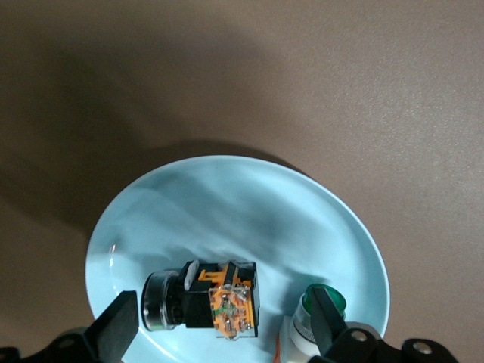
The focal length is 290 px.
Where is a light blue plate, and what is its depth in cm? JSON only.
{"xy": [209, 208], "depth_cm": 17.5}
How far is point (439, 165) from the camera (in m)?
0.156
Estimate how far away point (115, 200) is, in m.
0.167
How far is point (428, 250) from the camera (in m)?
0.171
